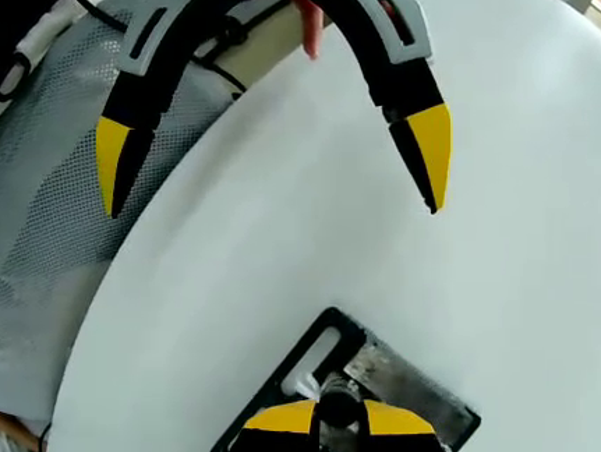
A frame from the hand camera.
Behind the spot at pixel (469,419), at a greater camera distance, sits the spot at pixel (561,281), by 45 millimeters.
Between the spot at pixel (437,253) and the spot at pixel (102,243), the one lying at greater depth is the spot at pixel (102,243).
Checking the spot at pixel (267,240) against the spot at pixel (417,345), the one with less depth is the spot at pixel (417,345).
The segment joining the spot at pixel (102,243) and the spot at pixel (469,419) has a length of 347 millimeters.
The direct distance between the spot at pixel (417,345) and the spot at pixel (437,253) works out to 65 millimeters.
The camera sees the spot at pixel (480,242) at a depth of 185 millimeters.
